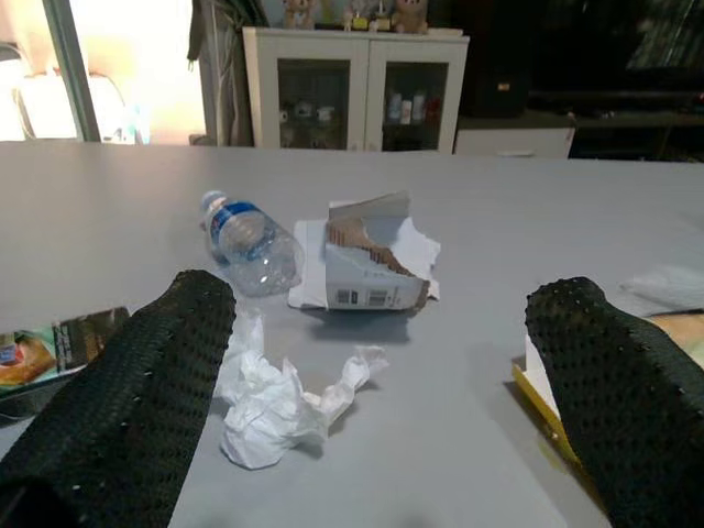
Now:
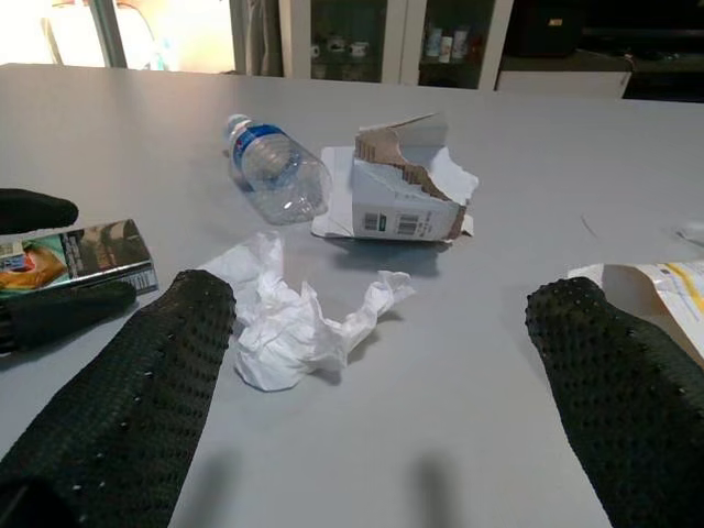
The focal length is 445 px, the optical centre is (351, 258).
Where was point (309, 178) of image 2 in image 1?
[283, 253]
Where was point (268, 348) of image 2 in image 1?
[253, 426]
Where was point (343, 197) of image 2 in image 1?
[316, 268]
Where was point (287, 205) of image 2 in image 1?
[263, 278]
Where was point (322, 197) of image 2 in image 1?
[296, 270]
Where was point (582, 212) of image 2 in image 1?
[537, 272]
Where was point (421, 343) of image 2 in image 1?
[396, 411]
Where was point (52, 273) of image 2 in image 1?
[40, 366]
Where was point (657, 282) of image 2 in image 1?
hidden
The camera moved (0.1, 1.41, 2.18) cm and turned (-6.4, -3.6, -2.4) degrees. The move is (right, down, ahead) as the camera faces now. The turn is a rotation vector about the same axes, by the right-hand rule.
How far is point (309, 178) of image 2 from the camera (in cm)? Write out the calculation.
Match in image 1: (283, 253)
Lens distortion: small
Without the rotation = (283, 253) rotated by (6.4, 3.6, 2.4) degrees = (312, 201)
Parallax in y = 201 - 178 = 23 px
Pixels from centre = 201 - 258 = -57 px
Depth = (focal length · move down - pixels from centre · move ahead) / parallax = (445 · 1.41 - (-57) · 2.18) / 23 = (627.45 - (-124.26)) / 23 = 751.71 / 23 = 32.7 cm
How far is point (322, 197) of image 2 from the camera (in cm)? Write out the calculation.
Match in image 1: (296, 270)
Lens distortion: small
Without the rotation = (296, 270) rotated by (6.4, 3.6, 2.4) degrees = (325, 219)
Parallax in y = 219 - 197 = 22 px
Pixels from centre = 219 - 258 = -39 px
Depth = (focal length · move down - pixels from centre · move ahead) / parallax = (445 · 1.41 - (-39) · 2.18) / 22 = (627.45 - (-85.02)) / 22 = 712.47 / 22 = 32.4 cm
